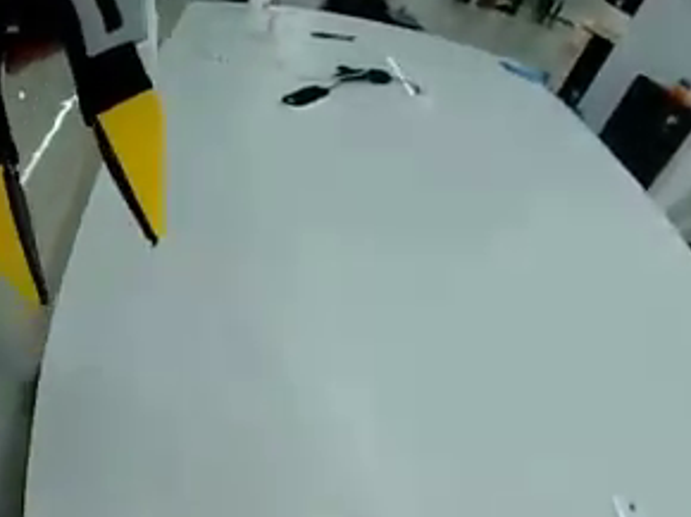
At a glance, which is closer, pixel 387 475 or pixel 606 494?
pixel 387 475

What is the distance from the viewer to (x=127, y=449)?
0.374 metres

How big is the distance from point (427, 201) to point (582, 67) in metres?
3.120

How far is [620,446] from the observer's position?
491 millimetres

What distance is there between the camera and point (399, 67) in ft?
4.102

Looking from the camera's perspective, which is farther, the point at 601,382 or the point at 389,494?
the point at 601,382

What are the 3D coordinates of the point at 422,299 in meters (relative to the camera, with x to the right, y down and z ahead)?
(0.091, 0.048, 0.589)

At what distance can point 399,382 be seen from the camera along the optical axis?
0.487 meters

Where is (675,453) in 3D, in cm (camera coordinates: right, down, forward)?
(42.1, 22.5, 50.5)

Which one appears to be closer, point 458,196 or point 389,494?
point 389,494

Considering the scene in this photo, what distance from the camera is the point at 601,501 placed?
0.428 meters

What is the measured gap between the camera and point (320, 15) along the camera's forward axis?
4.989ft

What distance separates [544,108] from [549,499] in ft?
4.054

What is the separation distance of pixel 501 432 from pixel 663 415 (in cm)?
27.8

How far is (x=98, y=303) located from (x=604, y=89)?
10.747 feet

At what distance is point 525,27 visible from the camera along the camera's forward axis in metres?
5.449

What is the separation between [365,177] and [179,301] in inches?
14.48

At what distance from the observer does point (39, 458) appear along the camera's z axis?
34.8cm

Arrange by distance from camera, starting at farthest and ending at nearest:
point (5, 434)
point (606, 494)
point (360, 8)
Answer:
point (360, 8)
point (606, 494)
point (5, 434)

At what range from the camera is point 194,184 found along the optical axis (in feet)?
2.182

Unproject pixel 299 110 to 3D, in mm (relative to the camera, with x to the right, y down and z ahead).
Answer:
(-90, -277, 904)

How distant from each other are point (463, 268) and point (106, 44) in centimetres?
56.7

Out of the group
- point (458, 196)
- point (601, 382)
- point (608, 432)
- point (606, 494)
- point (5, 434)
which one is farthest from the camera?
point (458, 196)
